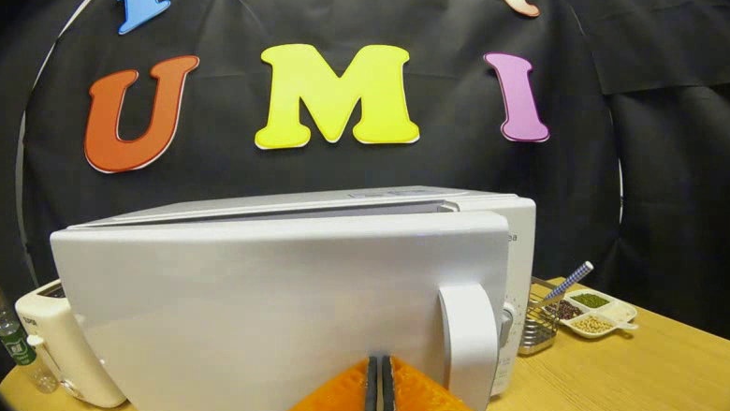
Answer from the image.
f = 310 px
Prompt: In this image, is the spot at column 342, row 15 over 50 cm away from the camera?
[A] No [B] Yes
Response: [B]

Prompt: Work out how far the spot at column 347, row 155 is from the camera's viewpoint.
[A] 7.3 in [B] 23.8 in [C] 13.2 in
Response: [B]

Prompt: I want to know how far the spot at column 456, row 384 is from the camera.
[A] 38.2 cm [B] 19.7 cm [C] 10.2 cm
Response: [C]

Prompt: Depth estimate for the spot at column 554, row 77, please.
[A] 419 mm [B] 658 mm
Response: [B]

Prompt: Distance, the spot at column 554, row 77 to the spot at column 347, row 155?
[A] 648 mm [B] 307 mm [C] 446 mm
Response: [A]

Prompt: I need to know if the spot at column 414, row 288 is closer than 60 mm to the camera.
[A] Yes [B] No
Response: [B]

